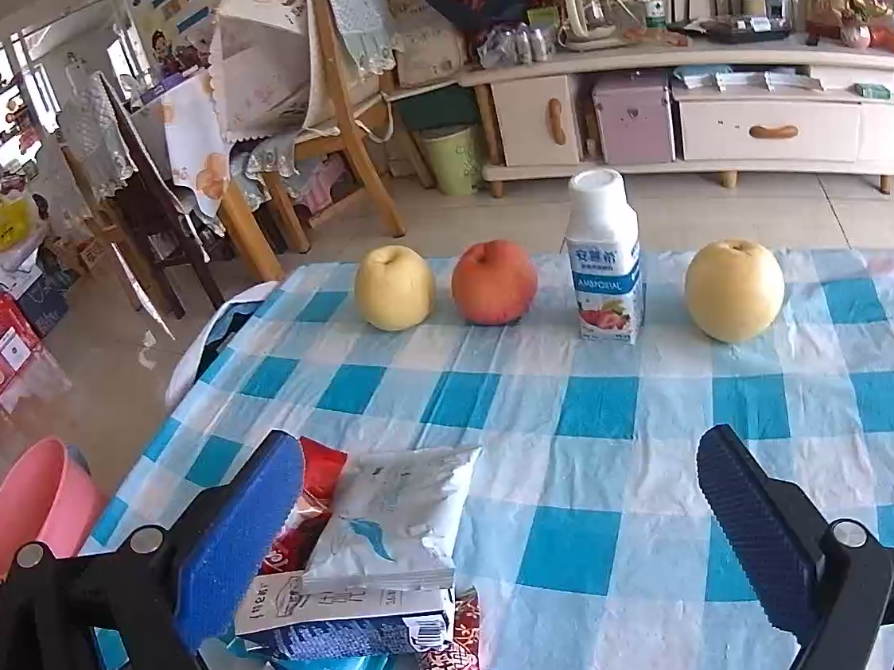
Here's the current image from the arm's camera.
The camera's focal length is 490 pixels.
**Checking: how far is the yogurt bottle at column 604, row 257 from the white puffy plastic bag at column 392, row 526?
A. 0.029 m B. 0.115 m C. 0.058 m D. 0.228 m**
D. 0.228 m

